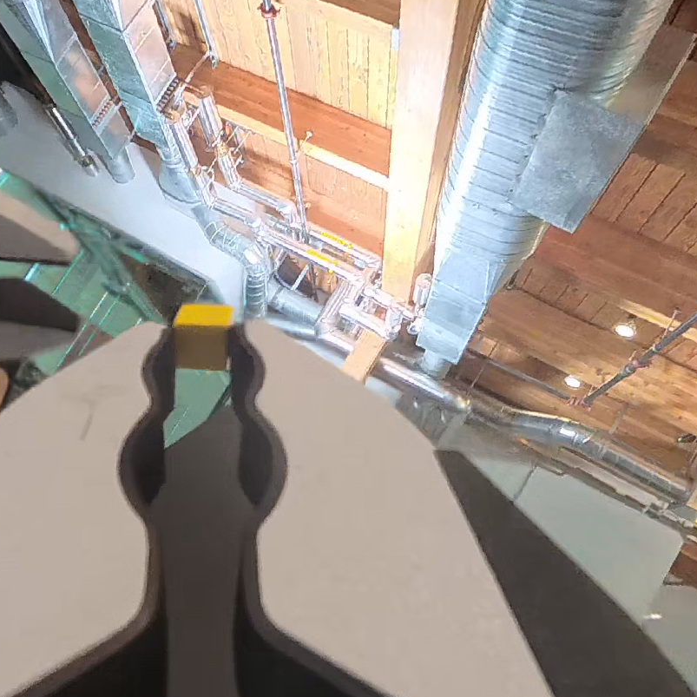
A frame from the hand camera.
What's the range from the camera to the surface at (447,295) in metres? Roughly 4.07 metres
Compute the depth of the surface at (224,81) in camera coordinates. (in metres) Roughly 4.68 metres
Depth to the surface at (647,37), please. (in metres) Roughly 2.15 metres
Answer this for the image: the surface at (185,161) closer to the camera than the surface at (147,651)? True or false? False
depth of the surface at (530,23)
(in metres) Roughly 2.15 metres
Need depth of the surface at (484,261) from the camera. (in metres) Roughly 3.52 metres
If you stretched a string from the surface at (447,295) straight to the surface at (224,81), how long would it be in metres? Roughly 2.11 metres
